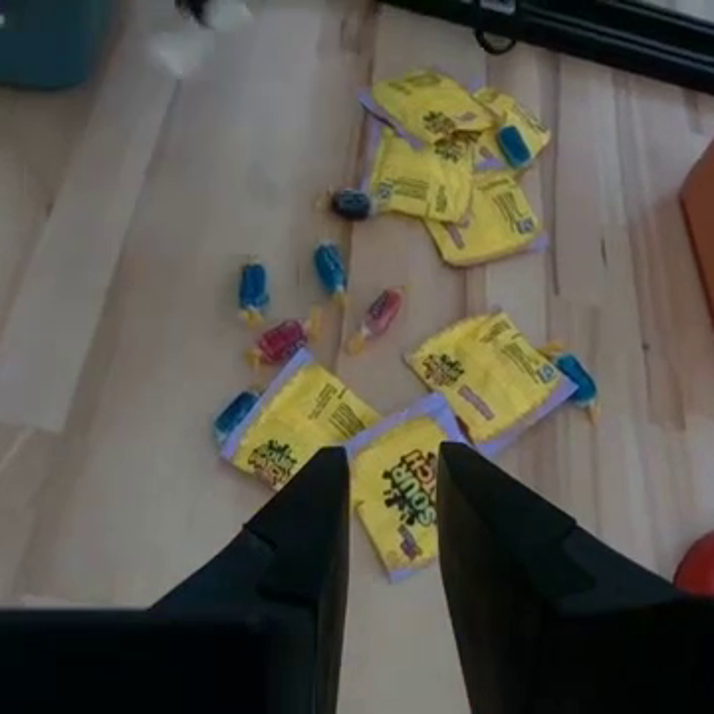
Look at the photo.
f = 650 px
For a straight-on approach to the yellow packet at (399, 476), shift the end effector 3.4 cm right and 12.2 cm down.
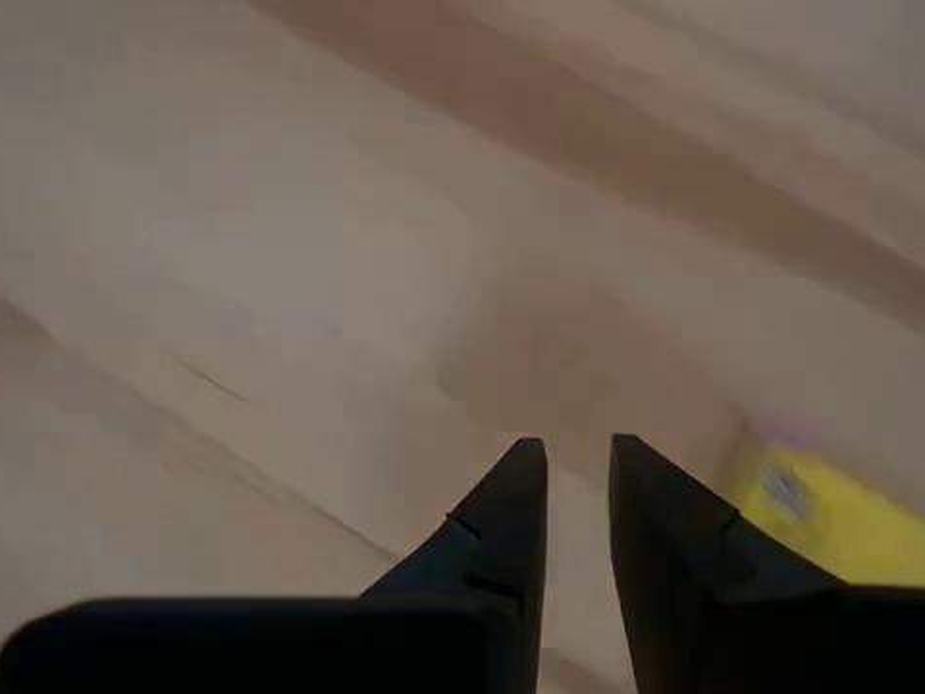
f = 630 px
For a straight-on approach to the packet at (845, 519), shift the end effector 7.7 cm right and 4.0 cm down.
